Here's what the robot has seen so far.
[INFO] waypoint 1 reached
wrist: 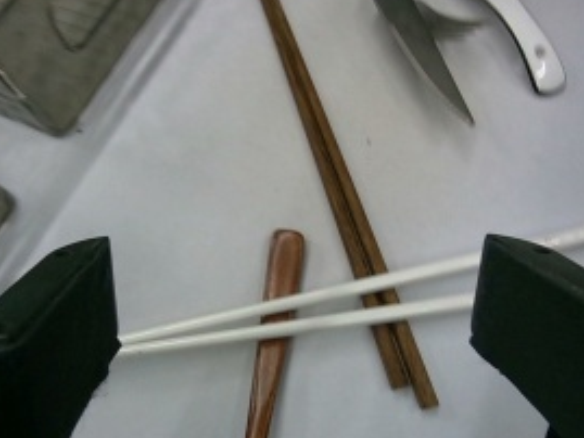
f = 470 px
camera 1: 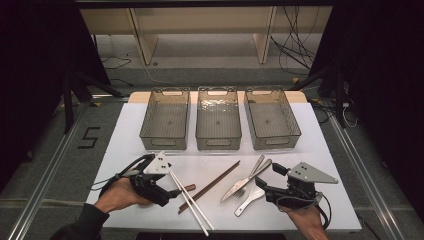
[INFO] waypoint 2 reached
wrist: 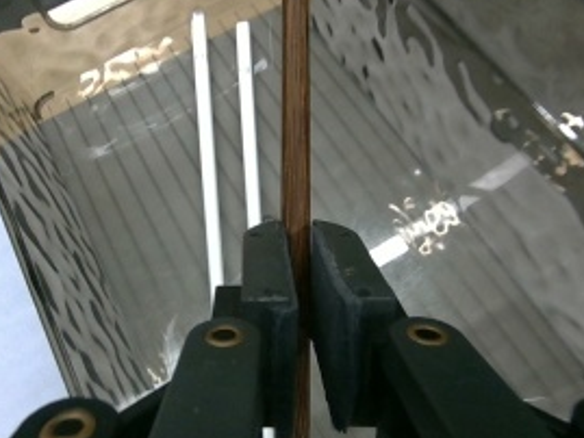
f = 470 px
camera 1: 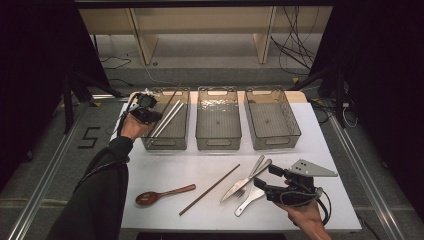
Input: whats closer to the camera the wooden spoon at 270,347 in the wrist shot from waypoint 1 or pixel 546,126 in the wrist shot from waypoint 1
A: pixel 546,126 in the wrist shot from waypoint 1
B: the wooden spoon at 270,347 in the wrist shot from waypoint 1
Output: B: the wooden spoon at 270,347 in the wrist shot from waypoint 1
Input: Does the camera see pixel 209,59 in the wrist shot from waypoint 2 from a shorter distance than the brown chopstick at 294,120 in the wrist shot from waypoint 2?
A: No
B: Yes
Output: A: No
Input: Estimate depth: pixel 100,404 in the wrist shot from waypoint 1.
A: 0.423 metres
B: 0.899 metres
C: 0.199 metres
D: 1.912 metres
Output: C: 0.199 metres
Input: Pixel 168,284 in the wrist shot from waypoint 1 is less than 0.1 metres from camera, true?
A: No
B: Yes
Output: A: No
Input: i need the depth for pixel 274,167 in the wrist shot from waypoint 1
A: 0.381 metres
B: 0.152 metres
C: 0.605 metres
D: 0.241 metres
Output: D: 0.241 metres
